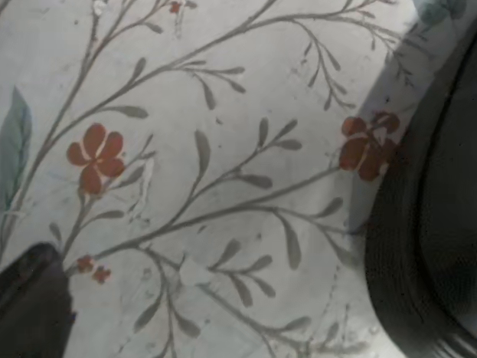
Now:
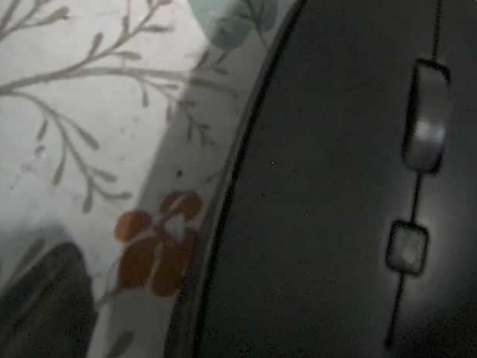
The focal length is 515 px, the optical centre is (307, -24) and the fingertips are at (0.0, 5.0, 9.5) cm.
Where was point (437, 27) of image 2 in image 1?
out of view
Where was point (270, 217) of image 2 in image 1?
[473, 116]
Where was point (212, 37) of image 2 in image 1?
[421, 15]
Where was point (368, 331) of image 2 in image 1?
out of view
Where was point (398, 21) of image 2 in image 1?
out of view
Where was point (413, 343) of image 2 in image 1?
out of view
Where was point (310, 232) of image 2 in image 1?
out of view
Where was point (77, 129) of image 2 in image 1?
[328, 54]
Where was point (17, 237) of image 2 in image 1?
[281, 115]
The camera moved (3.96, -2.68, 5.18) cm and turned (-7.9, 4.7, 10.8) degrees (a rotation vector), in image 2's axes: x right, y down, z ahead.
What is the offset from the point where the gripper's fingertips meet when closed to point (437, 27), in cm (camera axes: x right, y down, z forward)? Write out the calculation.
In image 1: out of view, so can't triangulate
Estimated depth ≈ 9.2 cm
Right of the camera = (x − centre x) × depth ÷ focal length = (437 − 307) × 9.2 ÷ 515 = 2.3 cm
Down from the camera = (y − centre y) × depth ÷ focal length = (27 − (-24)) × 9.2 ÷ 515 = 0.9 cm
From the fingertips = (right, down, depth) − fingertips = (2.3, 0.9, 9.2) − (0.0, 5.0, 9.5) = (2.3, -4.1, -0.3) cm
If I closed now, would that point be between the fingertips? no
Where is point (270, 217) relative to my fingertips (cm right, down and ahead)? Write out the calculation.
In image 1: (473, 116)
Lens distortion: small
With the camera's turn undone = (473, 116) rotated by (7.9, -4.7, -10.8) degrees = (440, 12)
Parallax in y = 12 − 217 = -205 px
Pixels from centre = 12 − (-24) = 36 px
Depth = (focal length × move down − pixels from centre × move ahead) ÷ parallax = (515 × (-2.68) − 36 × 5.18) ÷ (-205) = (-1380.2 − 186.48) ÷ (-205) = -1566.68 ÷ (-205) = 7.6 cm
Right of the camera ≈ -0.5 cm
Down from the camera ≈ 3.4 cm
From the fingertips = (right, down, depth) − fingertips = (-0.5, 3.4, 7.6) − (0.0, 5.0, 9.5) = (-0.5, -1.6, -1.9) cm
If I closed now, would that point be between the fingertips? no
